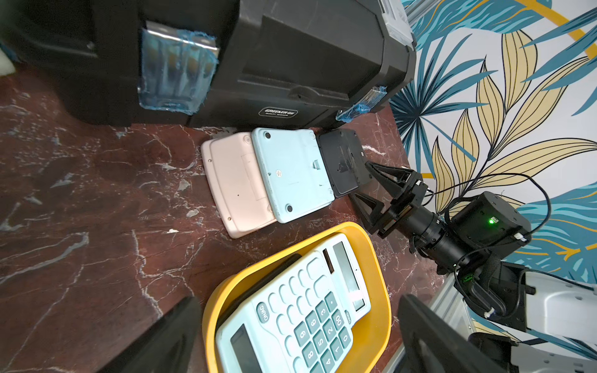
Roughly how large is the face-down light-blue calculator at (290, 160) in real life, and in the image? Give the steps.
Real span ≈ 11.4 cm
Edges: (280, 129), (307, 214)
Span in pixels = √((307 − 280)² + (214 − 129)²) = 89 px
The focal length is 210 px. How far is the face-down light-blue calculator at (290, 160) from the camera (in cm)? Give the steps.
Depth = focal length × real span / span in pixels = 210 × 11.4 / 89 = 26.9 cm
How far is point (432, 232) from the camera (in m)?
0.327
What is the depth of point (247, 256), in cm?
26.3
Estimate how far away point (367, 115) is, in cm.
55.5
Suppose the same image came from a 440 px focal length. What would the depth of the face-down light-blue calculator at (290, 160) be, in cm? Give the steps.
Depth = focal length × real span / span in pixels = 440 × 11.4 / 89 = 56.4 cm
